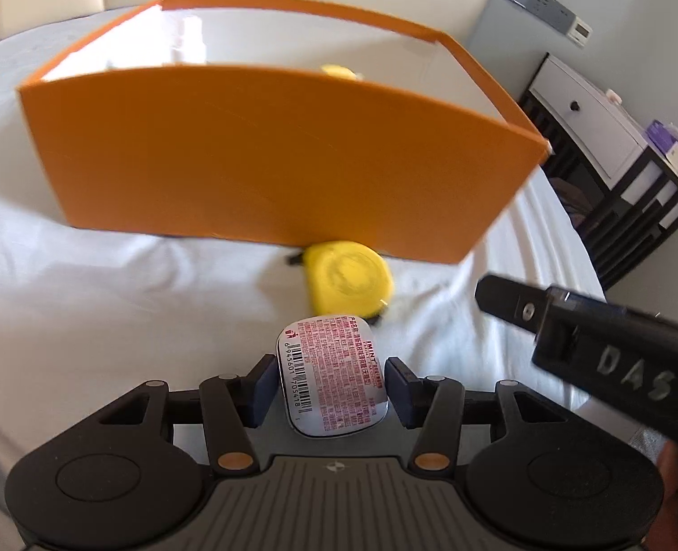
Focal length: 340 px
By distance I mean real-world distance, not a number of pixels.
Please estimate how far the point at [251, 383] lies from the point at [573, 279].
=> The distance from the point at [251, 383] to the point at [573, 279] is 0.317 m.
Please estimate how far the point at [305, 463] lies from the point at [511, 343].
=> The distance from the point at [305, 463] to the point at [511, 343] is 0.205 m.
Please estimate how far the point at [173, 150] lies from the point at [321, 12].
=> The distance from the point at [173, 150] to the point at [321, 12] is 0.221 m.
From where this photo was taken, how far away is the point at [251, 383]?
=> The point at [251, 383] has a depth from the camera of 0.100 m.
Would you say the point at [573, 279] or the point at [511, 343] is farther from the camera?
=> Of the point at [573, 279] and the point at [511, 343], the more distant from the viewpoint is the point at [573, 279].
